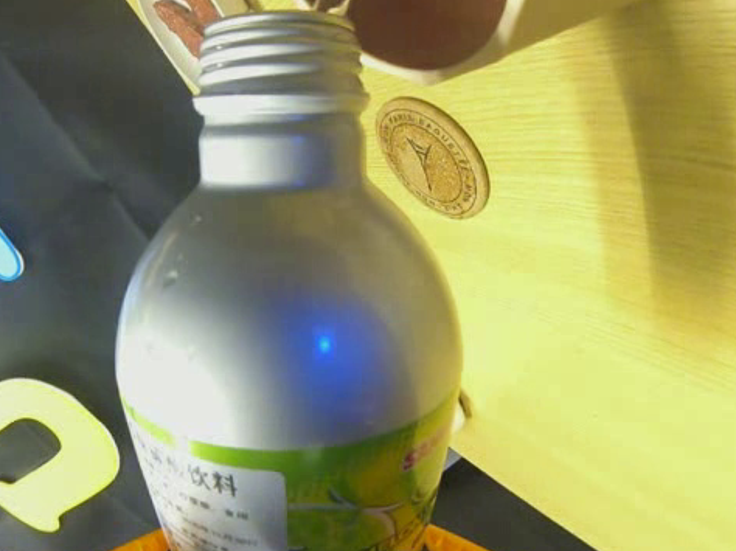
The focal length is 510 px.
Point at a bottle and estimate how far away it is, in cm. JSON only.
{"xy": [291, 328], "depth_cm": 7.2}
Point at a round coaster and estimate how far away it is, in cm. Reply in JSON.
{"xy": [429, 145], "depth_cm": 30.6}
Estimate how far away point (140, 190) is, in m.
0.663
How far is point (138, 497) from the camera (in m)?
0.815
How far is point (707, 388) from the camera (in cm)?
23.1
